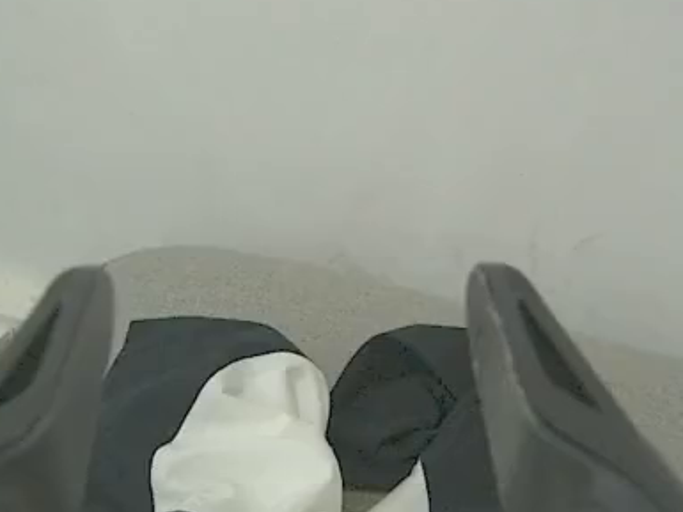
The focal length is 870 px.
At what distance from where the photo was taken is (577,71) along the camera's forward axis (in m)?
0.61

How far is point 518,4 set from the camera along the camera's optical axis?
0.59 m

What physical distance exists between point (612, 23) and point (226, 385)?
0.38m

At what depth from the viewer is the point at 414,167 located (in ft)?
2.25

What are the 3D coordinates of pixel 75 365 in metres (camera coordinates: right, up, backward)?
(-0.027, -0.011, -0.088)

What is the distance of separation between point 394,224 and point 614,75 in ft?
0.69

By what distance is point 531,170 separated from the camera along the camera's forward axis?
0.66 meters

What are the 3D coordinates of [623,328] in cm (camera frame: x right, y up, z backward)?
(22.3, -5.7, -70.7)

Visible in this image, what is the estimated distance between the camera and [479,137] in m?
0.66

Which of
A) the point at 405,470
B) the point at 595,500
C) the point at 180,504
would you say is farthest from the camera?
the point at 405,470

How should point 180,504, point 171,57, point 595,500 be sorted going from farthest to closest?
point 171,57 → point 180,504 → point 595,500

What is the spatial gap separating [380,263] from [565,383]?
652mm

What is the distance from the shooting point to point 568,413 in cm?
8.3

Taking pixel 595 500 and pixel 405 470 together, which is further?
pixel 405 470

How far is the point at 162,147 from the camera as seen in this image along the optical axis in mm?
740

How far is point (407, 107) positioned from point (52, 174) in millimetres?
344

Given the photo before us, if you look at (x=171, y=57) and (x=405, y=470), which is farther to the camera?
(x=171, y=57)

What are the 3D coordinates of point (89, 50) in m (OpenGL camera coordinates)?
(-0.211, 0.171, -0.712)

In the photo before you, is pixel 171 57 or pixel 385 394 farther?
pixel 171 57

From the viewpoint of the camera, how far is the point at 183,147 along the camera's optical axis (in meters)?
0.73

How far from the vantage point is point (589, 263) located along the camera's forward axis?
686 millimetres

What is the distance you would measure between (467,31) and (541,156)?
0.11m

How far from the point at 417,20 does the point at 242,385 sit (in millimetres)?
342
